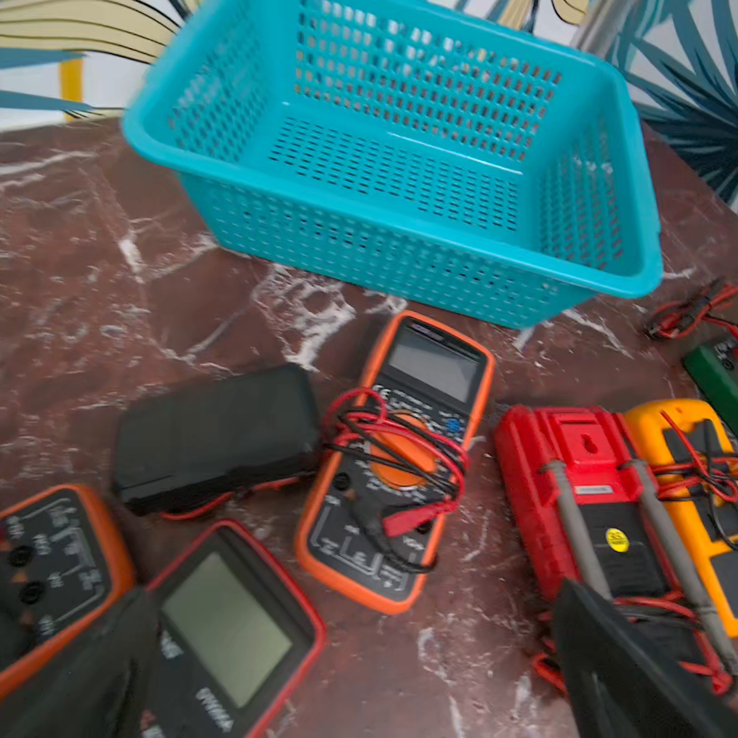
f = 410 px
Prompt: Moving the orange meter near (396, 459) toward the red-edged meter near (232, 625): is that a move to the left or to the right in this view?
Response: left

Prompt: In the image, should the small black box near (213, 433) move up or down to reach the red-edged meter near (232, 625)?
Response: down

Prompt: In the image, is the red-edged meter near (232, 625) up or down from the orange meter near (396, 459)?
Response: down

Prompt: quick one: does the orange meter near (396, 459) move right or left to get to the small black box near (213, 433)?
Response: left

